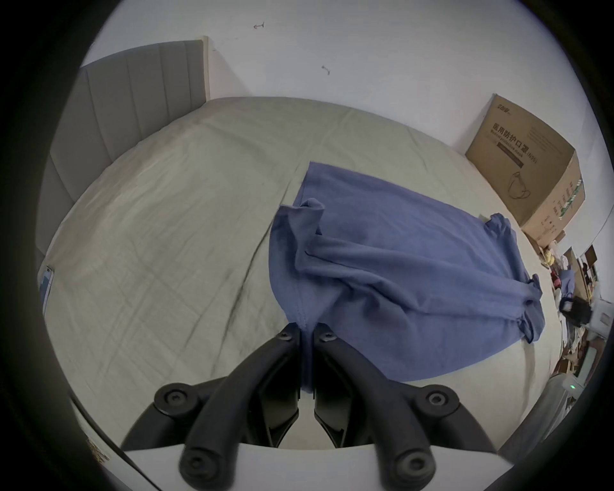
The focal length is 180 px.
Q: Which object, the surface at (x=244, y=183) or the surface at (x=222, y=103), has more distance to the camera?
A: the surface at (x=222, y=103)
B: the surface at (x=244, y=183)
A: A
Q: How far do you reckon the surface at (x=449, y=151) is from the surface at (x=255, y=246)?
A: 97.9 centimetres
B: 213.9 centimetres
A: A
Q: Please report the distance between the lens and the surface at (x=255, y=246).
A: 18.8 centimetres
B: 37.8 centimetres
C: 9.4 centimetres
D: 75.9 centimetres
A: A
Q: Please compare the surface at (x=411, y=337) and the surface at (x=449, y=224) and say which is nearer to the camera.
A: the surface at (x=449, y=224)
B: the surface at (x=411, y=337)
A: B
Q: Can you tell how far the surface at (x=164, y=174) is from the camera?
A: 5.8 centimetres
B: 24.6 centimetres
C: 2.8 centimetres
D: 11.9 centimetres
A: B
